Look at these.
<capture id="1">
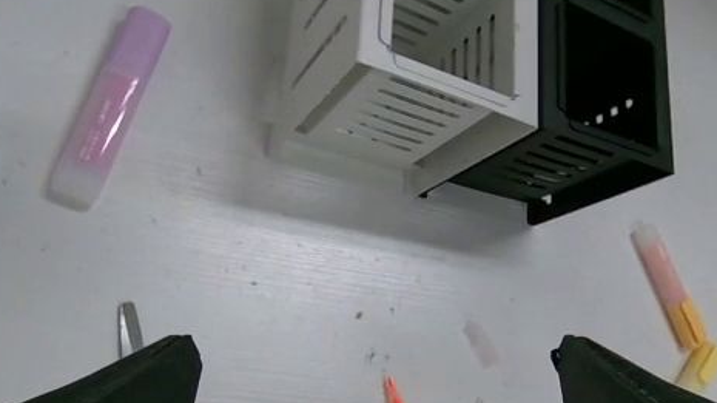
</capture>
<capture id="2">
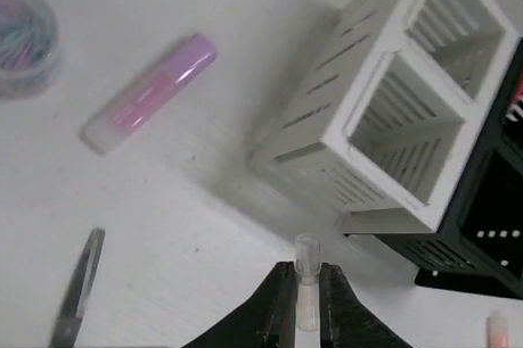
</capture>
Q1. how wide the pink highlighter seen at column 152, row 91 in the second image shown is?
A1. 28 millimetres.

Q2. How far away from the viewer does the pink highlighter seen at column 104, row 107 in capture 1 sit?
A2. 323 millimetres.

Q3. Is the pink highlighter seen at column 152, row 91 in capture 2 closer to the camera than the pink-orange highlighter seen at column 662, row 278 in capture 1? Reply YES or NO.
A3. YES.

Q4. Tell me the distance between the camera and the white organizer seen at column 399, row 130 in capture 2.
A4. 374 millimetres.

